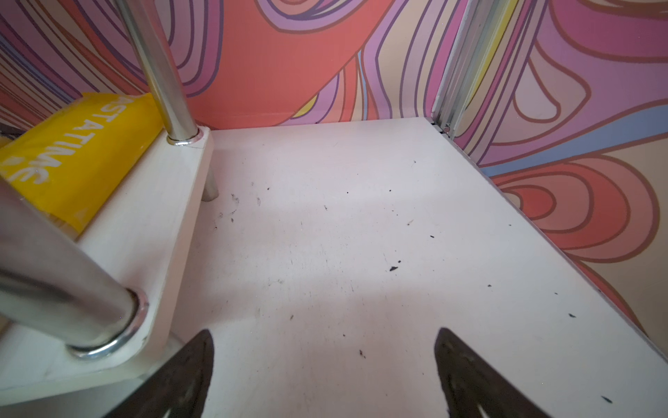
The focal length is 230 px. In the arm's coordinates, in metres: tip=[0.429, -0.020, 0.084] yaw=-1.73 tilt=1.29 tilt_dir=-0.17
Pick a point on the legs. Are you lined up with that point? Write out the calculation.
Legs: at (157, 72)
Where the gripper would land, going straight down: (319, 396)
Gap right in the picture ~ -0.136 m
Gap up in the picture ~ 0.170 m
Picture right, in the arm's axes = (cos(yaw), sin(yaw)) = (cos(-1.73), sin(-1.73)) = (-0.159, -0.987)
Picture up, in the arm's axes = (-sin(yaw), cos(yaw)) = (0.987, -0.159)
Move = gap right * picture right + gap up * picture up = -0.136 * (-0.159, -0.987) + 0.170 * (0.987, -0.159) = (0.189, 0.107) m
Target = tip + move = (0.429, -0.020) + (0.189, 0.107) = (0.618, 0.087) m
Distance to move = sqrt(0.189**2 + 0.107**2) = 0.217 m
Lined up (within 0.02 m)? 0.217 >= 0.02, so no
